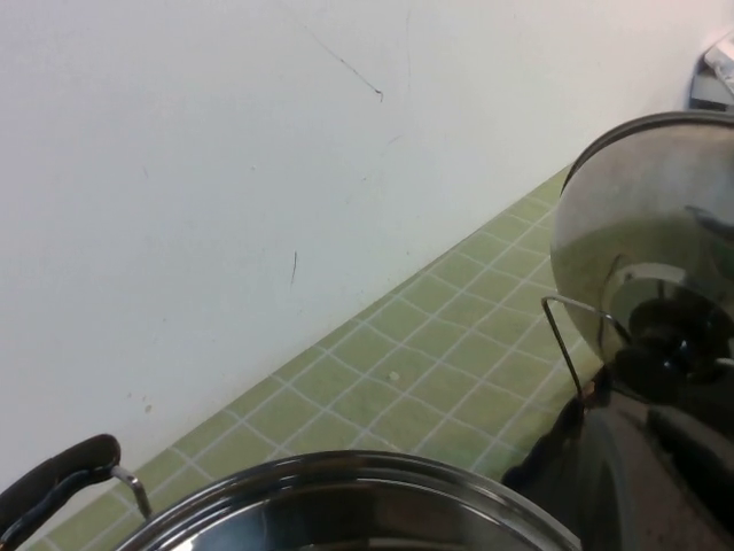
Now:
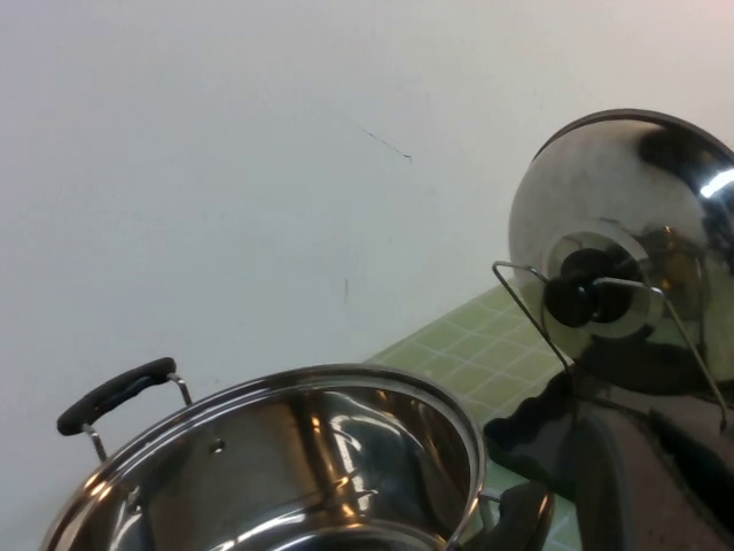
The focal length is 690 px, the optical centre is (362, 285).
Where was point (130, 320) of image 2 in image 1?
[24, 346]
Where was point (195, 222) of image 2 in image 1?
[121, 201]
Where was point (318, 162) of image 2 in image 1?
[284, 114]
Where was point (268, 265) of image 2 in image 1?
[214, 252]
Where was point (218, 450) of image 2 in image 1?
out of view
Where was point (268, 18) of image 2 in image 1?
out of view
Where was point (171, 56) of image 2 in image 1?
out of view
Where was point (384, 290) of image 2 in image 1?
[342, 270]
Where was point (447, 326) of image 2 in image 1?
[404, 306]
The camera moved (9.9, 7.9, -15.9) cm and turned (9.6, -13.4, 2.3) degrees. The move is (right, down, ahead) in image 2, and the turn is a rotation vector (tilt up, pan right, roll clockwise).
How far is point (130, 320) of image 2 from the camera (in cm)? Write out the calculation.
Same point in image 1: (24, 346)
Lens distortion: small
With the camera's turn undone = (24, 346) rotated by (-9.6, 13.4, -2.3) degrees = (205, 466)
Disparity in y = 466 - 320 = 146 px
Pixels from centre = 466 - 285 = 181 px
Depth = (focal length * move down - pixels from centre * move ahead) / disparity = (690 * 7.9 - 181 * (-15.9)) / 146 = (5451 - (-2877.9)) / 146 = 8328.9 / 146 = 57.0 cm
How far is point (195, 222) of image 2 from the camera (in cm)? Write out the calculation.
Same point in image 1: (121, 201)
Lens distortion: small
With the camera's turn undone = (121, 201) rotated by (-9.6, 13.4, -2.3) degrees = (292, 325)
Disparity in y = 325 - 222 = 103 px
Pixels from centre = 325 - 285 = 40 px
Depth = (focal length * move down - pixels from centre * move ahead) / disparity = (690 * 7.9 - 40 * (-15.9)) / 103 = (5451 - (-636)) / 103 = 6087 / 103 = 59.1 cm
